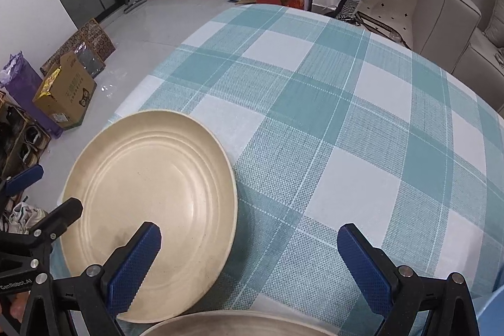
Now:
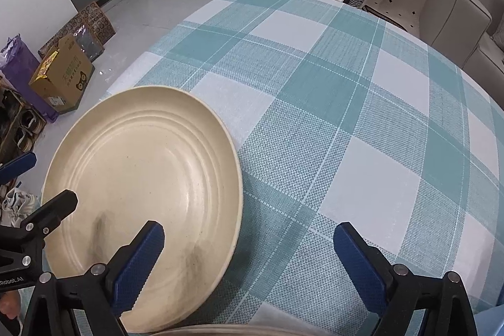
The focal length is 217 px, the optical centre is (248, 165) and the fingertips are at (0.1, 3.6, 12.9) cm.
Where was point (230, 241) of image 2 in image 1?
[227, 241]
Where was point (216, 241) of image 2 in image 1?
[216, 242]
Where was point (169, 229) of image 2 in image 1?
[177, 233]
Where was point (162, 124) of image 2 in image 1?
[167, 143]
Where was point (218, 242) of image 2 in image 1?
[218, 243]
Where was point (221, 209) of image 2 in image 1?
[220, 214]
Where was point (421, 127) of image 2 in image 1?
[402, 133]
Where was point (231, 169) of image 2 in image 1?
[228, 181]
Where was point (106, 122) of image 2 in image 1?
[117, 142]
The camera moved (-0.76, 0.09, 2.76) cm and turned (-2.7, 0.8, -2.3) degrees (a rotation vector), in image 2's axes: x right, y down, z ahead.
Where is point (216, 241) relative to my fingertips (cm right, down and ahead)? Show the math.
Same point in image 1: (216, 242)
Lens distortion: small
Without the rotation = (216, 242) rotated by (2.7, -0.8, 2.3) degrees = (211, 229)
Disparity in y = 229 − 241 = -12 px
Pixels from centre = 229 − 165 = 64 px
Depth = (focal length × move down − pixels from centre × move ahead) / disparity = (217 × 0.09 − 64 × 2.76) / (-12) = (19.53 − 176.64) / (-12) = -157.11 / (-12) = 13.1 cm
Right of the camera ≈ -2.1 cm
Down from the camera ≈ 4.9 cm
From the fingertips = (right, down, depth) − fingertips = (-2.1, 4.9, 13.1) − (0.1, 3.6, 12.9) = (-2.2, 1.3, 0.2) cm
Would closing now pinch that exact spot? maybe
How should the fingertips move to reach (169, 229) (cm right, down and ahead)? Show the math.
Same point in image 1: (177, 233)
Lens distortion: too large to triangulate
Depth ≈ 14.3 cm
Right of the camera ≈ -5.6 cm
Down from the camera ≈ 4.5 cm
From the fingertips = (right, down, depth) − fingertips = (-5.6, 4.5, 14.3) − (0.1, 3.6, 12.9) = (-5.7, 0.9, 1.4) cm
Would closing now pinch that exact spot? no
